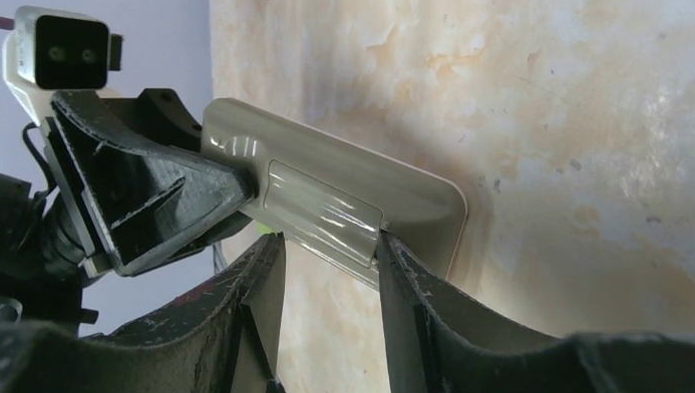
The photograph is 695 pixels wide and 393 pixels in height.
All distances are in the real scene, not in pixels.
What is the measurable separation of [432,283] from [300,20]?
22.3cm

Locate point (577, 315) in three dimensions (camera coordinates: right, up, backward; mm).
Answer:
(61, -31, -116)

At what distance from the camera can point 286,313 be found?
14.80 inches

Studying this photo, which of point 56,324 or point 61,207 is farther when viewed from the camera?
point 56,324

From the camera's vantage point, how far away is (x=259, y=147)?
0.596 feet

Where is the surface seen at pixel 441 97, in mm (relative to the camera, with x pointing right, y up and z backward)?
(34, 36, -156)

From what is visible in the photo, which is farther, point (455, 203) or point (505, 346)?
point (455, 203)

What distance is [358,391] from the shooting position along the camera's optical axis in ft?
0.835

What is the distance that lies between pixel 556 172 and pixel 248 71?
345mm

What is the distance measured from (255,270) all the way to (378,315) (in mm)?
129

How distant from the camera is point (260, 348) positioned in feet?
0.327

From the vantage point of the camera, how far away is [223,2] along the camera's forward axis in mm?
479

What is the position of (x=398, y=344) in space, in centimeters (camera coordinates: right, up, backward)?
(1.1, -3.3, -9.8)

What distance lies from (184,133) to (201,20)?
17.83 inches

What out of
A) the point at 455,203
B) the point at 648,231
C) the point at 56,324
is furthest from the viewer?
the point at 56,324

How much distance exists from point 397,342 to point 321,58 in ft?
0.625

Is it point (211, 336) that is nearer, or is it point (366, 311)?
point (211, 336)

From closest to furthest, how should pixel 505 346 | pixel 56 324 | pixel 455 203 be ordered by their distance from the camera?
pixel 505 346
pixel 455 203
pixel 56 324

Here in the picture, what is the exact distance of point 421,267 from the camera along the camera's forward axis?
110mm

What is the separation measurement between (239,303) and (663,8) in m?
0.106

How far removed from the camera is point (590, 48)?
0.104 m

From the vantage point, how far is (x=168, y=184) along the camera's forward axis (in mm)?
201

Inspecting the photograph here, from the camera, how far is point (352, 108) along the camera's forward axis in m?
0.222
